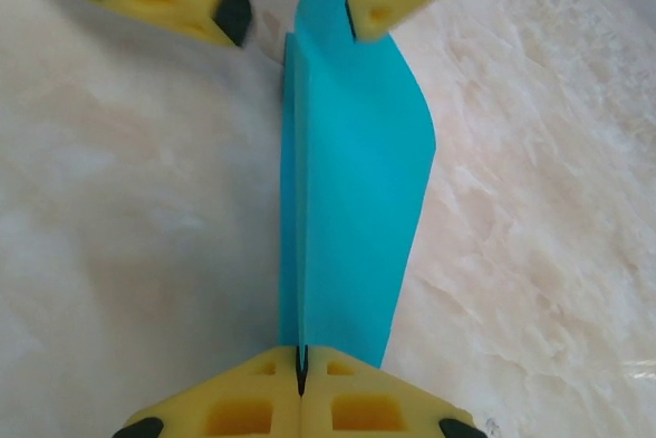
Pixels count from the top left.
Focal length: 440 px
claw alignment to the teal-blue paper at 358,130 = 0.9 inches to the right / 1.0 inches up
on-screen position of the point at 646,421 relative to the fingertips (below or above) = below
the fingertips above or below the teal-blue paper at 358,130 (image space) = below
